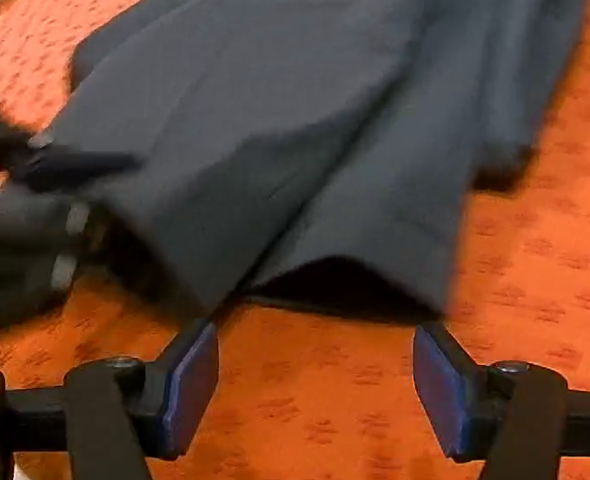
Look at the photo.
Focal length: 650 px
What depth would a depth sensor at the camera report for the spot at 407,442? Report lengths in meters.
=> 0.219
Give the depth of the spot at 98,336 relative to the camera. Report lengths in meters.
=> 0.279
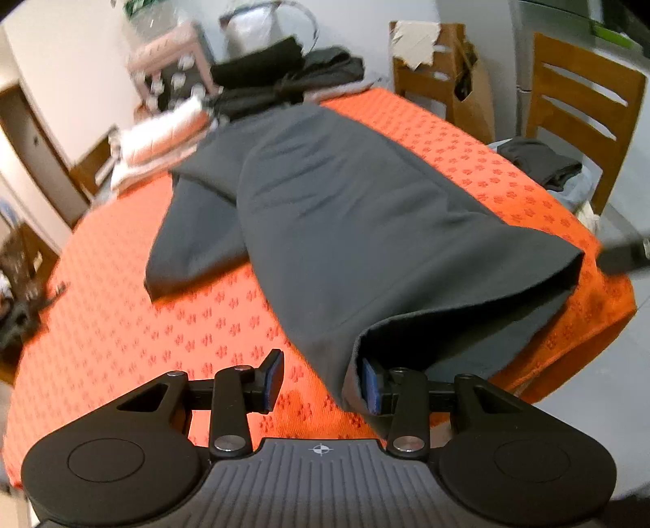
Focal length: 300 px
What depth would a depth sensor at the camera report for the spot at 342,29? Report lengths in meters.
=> 0.942
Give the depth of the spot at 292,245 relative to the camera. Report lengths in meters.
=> 0.247
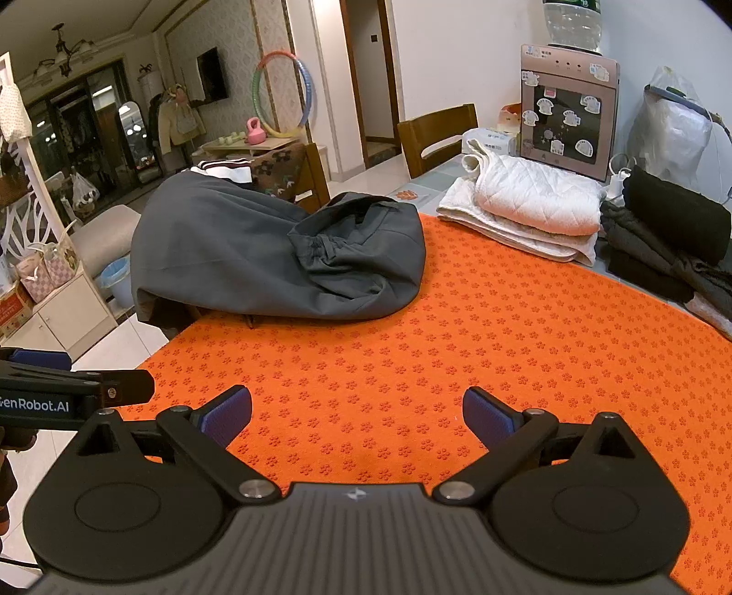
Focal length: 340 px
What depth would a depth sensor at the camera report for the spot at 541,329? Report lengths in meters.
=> 0.386
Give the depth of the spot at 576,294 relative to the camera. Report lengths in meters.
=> 0.421
